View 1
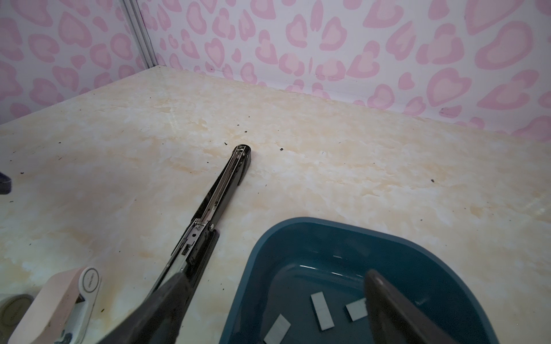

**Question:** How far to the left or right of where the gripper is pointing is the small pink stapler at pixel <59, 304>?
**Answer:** left by 175 millimetres

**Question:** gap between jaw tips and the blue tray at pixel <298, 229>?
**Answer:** about 86 millimetres

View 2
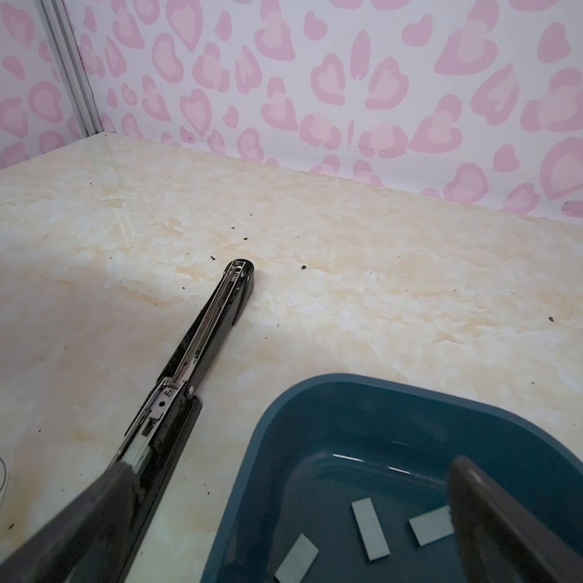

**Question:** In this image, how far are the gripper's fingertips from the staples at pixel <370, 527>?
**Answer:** about 125 millimetres

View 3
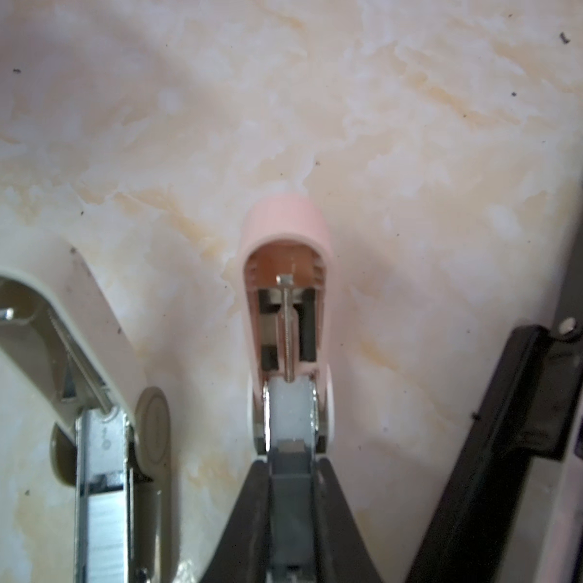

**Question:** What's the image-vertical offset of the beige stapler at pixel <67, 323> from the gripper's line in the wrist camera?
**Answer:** up by 48 millimetres

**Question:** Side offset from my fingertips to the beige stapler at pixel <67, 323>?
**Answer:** left by 49 millimetres

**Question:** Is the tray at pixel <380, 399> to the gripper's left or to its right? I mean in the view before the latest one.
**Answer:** right

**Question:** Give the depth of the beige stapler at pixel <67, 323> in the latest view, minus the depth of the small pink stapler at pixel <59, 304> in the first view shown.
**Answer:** -84 millimetres

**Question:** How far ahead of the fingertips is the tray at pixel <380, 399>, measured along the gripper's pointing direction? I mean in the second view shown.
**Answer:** about 77 millimetres

